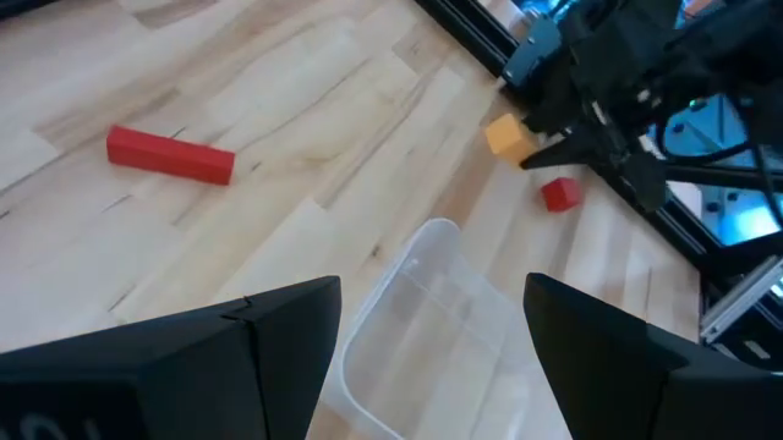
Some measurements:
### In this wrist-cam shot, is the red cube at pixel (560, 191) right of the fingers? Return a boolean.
True

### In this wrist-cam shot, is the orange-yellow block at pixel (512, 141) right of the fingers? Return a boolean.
True

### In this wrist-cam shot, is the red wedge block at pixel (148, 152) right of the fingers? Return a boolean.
False

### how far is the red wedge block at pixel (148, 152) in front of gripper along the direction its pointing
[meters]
Around 0.16 meters.

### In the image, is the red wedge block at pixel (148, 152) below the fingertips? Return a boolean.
False.

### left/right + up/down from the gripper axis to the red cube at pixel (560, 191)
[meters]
Right by 0.18 meters and down by 0.06 meters.

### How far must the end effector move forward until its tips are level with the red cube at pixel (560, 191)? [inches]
Around 13 inches.

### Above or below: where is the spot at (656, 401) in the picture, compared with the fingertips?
Below.

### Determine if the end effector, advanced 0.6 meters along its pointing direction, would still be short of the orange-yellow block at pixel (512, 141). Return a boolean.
False

